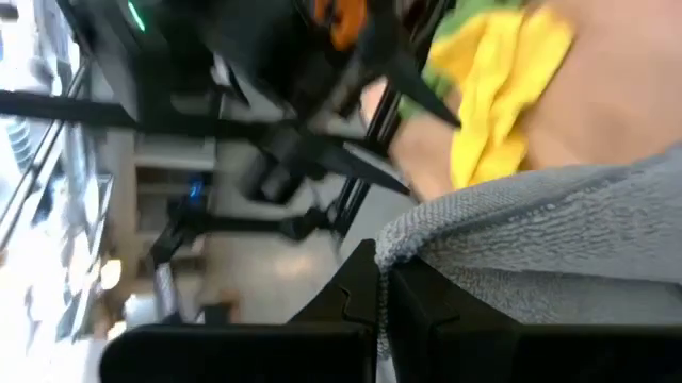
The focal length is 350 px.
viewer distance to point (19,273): 3.6 m
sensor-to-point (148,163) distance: 4.7 m
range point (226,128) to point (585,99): 0.5 m
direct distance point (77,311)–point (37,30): 3.1 m
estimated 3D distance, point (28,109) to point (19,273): 4.4 m
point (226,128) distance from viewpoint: 0.6 m
